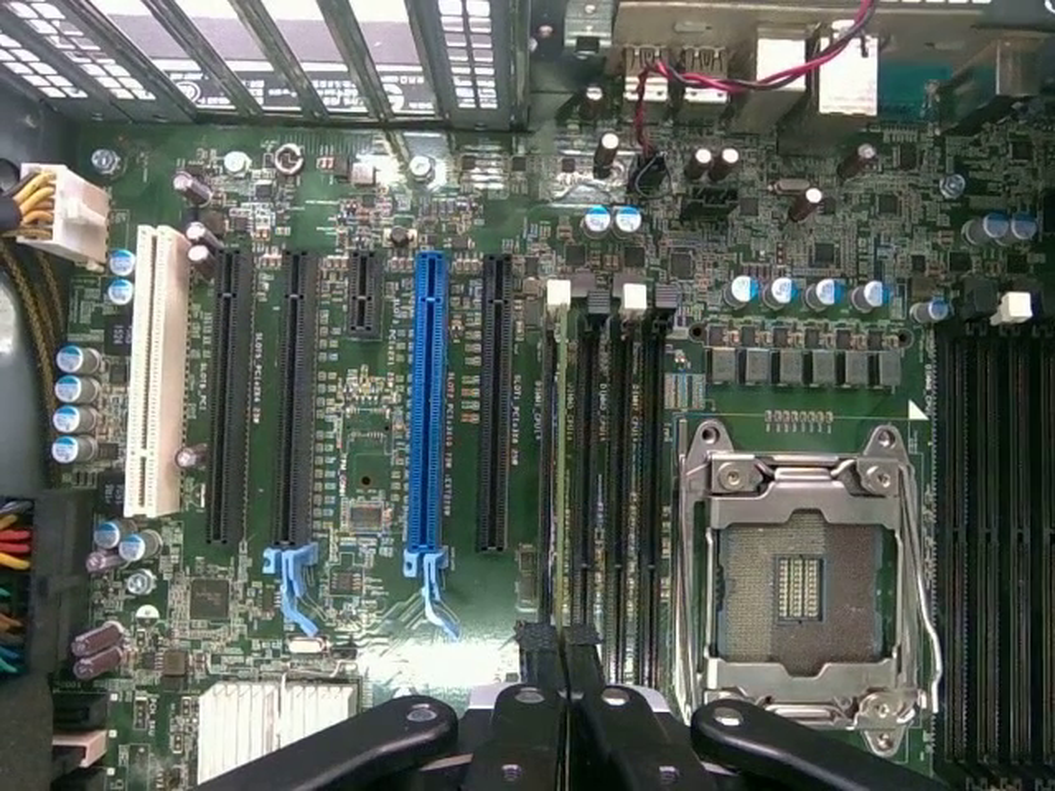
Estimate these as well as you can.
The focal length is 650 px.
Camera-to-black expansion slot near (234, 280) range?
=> 198 millimeters
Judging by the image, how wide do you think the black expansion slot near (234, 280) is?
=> 12 millimeters
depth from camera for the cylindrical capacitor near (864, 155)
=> 196 millimeters
